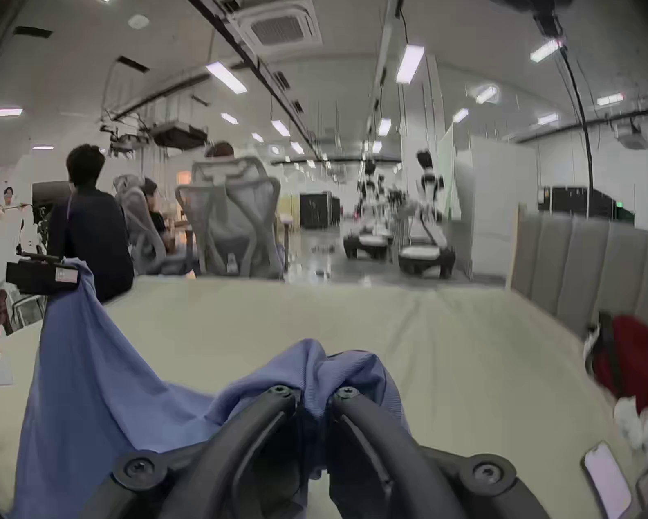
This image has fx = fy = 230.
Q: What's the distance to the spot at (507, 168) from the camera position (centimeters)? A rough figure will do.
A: Estimated at 216 cm.
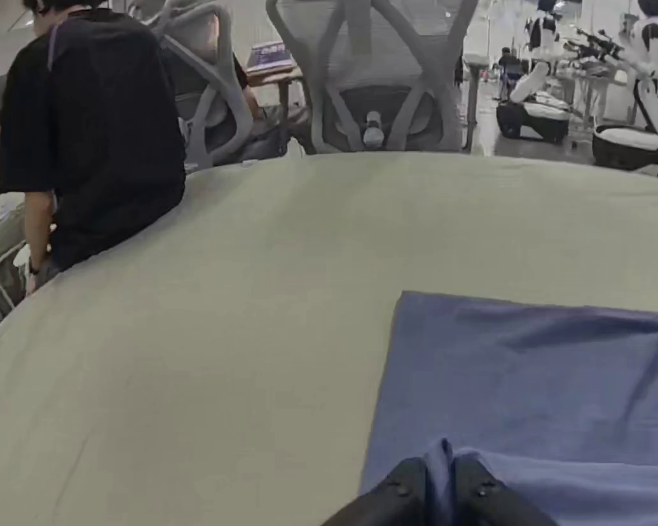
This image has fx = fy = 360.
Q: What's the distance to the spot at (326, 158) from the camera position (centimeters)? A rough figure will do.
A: Estimated at 90 cm.
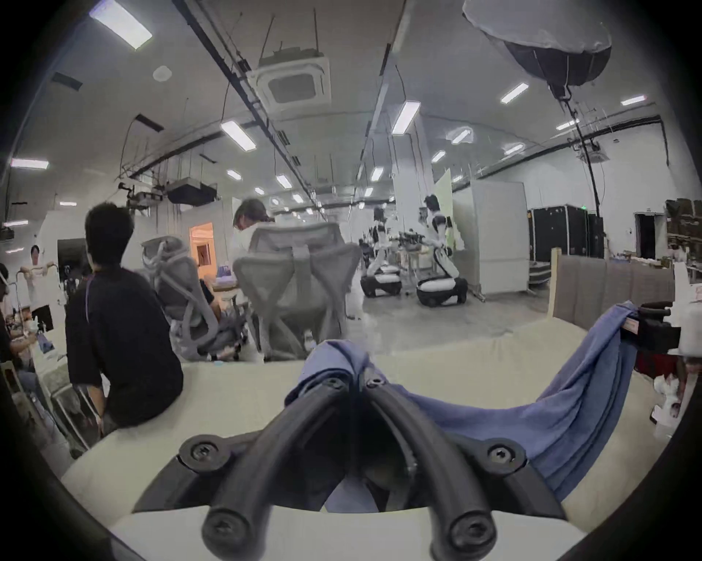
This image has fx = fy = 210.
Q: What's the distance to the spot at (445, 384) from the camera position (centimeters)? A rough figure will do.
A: Estimated at 56 cm.
